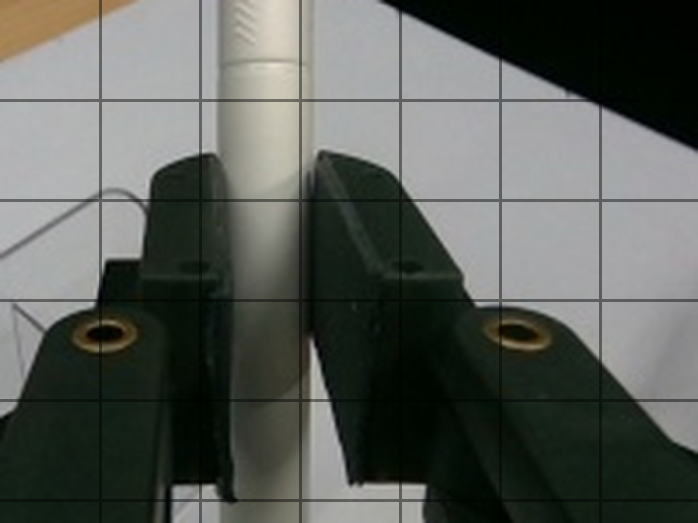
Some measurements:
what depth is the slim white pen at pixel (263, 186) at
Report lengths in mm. In this image, the depth of the slim white pen at pixel (263, 186) is roughly 94mm.
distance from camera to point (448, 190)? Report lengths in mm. From where the picture was taken, point (448, 190) is about 419mm away.
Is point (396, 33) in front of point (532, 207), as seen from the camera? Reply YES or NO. NO
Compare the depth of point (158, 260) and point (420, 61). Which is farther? Checking point (158, 260) against point (420, 61), the farther from the camera turns out to be point (420, 61).
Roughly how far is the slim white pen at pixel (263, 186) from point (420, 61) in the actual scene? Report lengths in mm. Measured in 3D, the distance from the slim white pen at pixel (263, 186) to point (420, 61) is 428mm.
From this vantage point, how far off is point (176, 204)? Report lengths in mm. Point (176, 204) is at a depth of 90mm.
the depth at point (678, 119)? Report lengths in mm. In camera coordinates, point (678, 119) has a depth of 689mm.
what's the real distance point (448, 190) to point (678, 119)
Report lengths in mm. The distance separating point (448, 190) and point (678, 119) is roughly 357mm.
